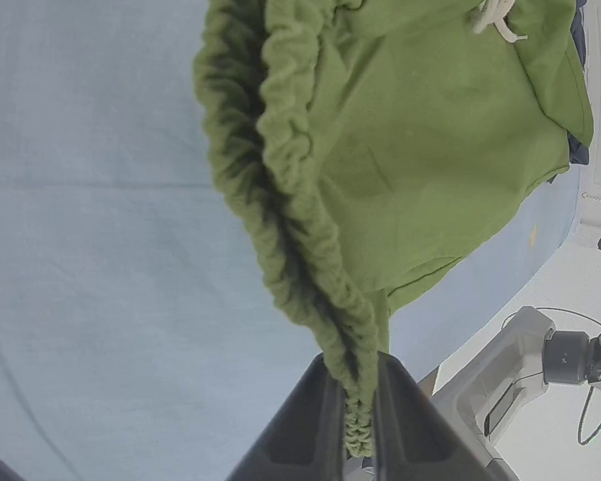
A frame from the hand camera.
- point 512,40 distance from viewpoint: 16.0 centimetres.
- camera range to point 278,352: 13.5 centimetres.
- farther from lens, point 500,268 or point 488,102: Point 500,268.
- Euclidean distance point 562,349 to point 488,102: 38.1 centimetres.
